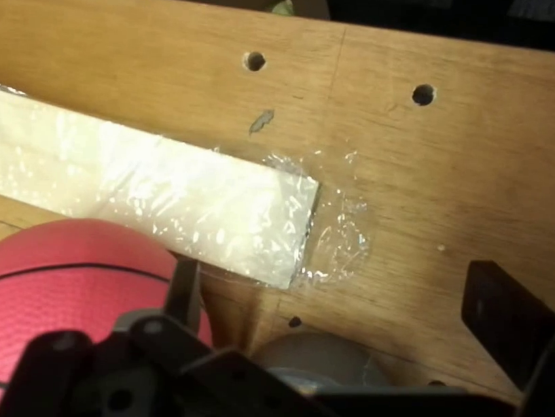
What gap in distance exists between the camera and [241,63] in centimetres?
24.5

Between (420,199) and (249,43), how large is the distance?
0.110 m

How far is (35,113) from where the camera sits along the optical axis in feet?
0.802

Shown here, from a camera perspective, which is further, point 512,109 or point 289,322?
point 289,322

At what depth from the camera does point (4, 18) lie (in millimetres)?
282

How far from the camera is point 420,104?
227 millimetres

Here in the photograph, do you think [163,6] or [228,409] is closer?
[228,409]

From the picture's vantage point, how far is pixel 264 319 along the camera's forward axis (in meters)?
0.250

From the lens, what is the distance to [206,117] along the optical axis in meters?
0.251

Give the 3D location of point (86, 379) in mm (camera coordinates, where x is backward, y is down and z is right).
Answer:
(-102, 36, -40)

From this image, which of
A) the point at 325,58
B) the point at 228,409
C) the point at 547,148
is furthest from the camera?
the point at 325,58

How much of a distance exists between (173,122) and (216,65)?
0.119ft

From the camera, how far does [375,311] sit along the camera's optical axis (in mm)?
235

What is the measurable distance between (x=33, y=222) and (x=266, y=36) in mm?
172

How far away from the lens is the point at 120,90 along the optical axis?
26.4cm

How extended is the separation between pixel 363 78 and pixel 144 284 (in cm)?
13.3

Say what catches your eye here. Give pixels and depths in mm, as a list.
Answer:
- plastic-wrapped board (109, 169): 240 mm

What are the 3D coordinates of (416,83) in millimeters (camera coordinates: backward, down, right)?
(-224, -55, 60)
